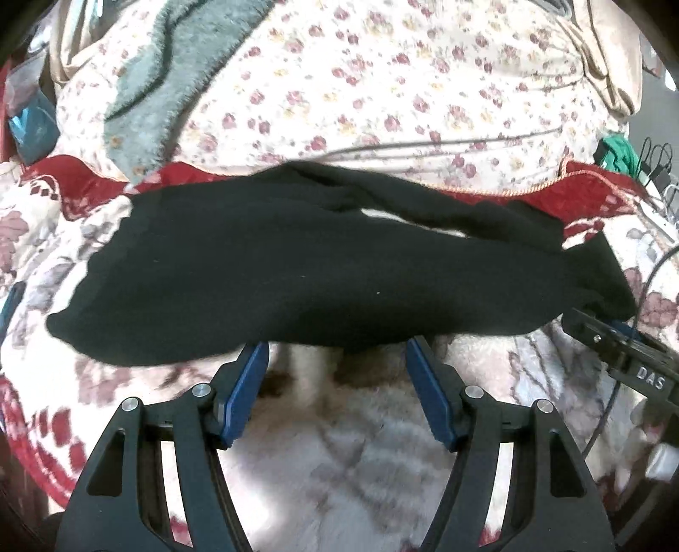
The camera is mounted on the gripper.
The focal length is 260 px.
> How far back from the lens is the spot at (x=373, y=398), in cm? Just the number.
12.3
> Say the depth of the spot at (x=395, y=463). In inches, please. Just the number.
4.0
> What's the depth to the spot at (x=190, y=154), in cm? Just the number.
36.7
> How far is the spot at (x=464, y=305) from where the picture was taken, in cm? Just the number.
15.0
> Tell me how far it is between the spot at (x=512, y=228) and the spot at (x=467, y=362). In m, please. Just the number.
0.154
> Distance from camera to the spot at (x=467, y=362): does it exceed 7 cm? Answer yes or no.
yes
